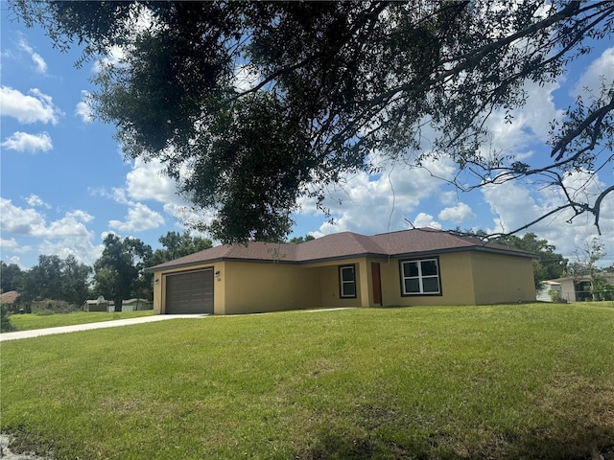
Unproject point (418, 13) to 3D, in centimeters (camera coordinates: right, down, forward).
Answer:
(151, -292, 602)

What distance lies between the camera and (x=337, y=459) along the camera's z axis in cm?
495

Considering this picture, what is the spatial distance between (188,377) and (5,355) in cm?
683

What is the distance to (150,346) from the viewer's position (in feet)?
35.9

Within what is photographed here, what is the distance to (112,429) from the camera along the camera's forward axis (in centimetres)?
594

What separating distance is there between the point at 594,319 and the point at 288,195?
10383mm

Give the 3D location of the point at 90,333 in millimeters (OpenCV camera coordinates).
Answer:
(-7049, 3392, 14539)

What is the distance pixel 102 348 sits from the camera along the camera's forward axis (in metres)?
11.3

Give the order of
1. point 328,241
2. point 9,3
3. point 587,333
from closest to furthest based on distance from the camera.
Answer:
1. point 9,3
2. point 587,333
3. point 328,241

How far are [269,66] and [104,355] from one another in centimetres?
800

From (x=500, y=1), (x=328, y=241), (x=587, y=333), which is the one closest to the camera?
(x=500, y=1)

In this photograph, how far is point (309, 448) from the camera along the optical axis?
5.22 meters

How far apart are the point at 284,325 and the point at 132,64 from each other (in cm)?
833

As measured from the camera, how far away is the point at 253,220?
5.86m

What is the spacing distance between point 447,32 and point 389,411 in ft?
17.3

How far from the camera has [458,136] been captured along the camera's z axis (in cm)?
649

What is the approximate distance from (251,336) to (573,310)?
1070cm

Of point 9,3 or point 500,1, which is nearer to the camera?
point 9,3

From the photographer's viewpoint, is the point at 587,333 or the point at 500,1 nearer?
the point at 500,1

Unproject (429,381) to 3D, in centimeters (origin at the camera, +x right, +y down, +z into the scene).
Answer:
(188, 233, 685)

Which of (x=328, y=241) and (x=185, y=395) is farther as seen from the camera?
(x=328, y=241)

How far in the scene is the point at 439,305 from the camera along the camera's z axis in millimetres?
18828

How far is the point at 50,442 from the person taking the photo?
5.73m
